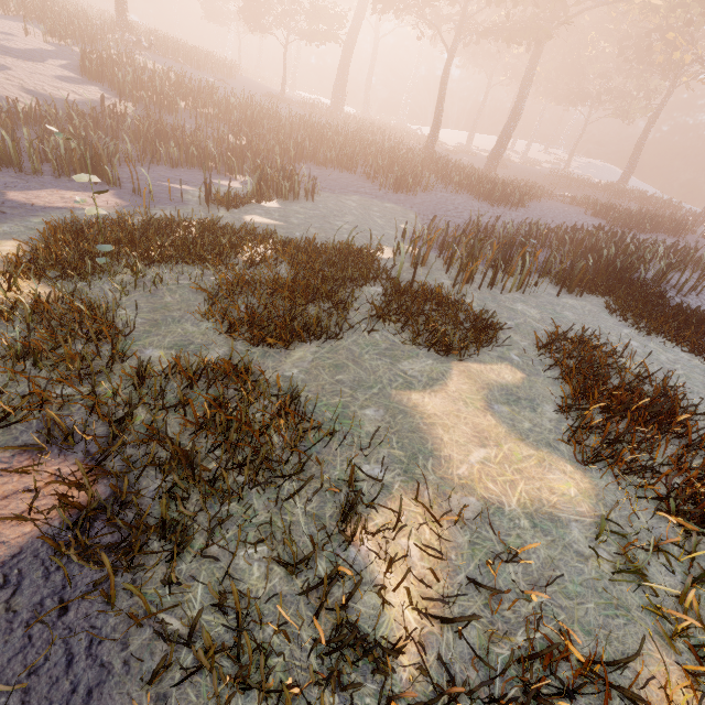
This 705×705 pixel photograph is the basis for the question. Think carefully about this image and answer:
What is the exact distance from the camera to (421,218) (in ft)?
58.4

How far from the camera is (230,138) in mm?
18344

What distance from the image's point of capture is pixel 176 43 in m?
33.2

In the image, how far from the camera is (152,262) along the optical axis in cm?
685

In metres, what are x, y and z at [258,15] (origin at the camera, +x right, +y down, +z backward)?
(-8.42, -30.09, -31.52)

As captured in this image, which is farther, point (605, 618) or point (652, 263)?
point (652, 263)

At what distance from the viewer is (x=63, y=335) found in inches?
196

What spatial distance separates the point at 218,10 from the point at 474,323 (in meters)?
60.1

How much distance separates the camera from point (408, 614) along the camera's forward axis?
2750 mm

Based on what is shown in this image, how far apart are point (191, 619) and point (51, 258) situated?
7090 millimetres

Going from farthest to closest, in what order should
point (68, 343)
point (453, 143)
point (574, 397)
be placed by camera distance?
1. point (453, 143)
2. point (574, 397)
3. point (68, 343)

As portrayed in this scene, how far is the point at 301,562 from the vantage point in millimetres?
2705

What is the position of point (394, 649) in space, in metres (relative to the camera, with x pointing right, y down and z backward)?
(0.31, 2.15, -2.55)

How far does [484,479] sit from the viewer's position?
3.96 m

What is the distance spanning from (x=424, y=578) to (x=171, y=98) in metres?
24.8

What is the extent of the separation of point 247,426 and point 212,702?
227 centimetres

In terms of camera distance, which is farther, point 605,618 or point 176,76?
point 176,76

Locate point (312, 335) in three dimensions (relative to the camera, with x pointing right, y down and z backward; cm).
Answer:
(-65, -28, -573)

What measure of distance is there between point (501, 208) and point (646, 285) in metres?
13.4

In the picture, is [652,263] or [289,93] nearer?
[652,263]

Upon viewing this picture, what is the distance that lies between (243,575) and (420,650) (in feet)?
4.70

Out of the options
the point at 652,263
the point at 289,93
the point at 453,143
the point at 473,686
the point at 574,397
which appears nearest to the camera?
the point at 473,686

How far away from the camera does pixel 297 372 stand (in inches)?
197
